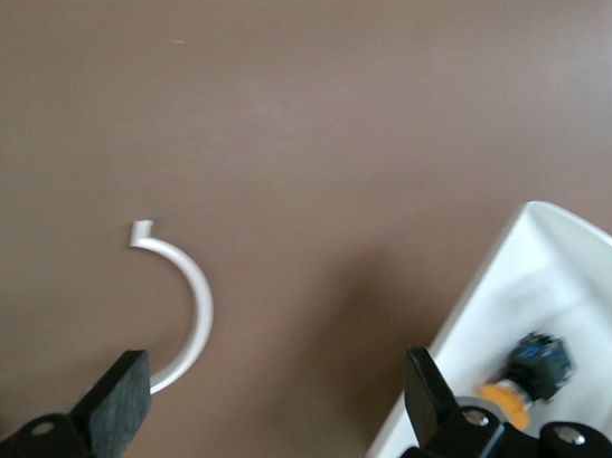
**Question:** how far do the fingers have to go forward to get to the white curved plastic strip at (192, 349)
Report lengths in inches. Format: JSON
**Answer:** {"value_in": 10.9}

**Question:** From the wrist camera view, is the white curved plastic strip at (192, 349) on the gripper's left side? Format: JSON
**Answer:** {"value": true}

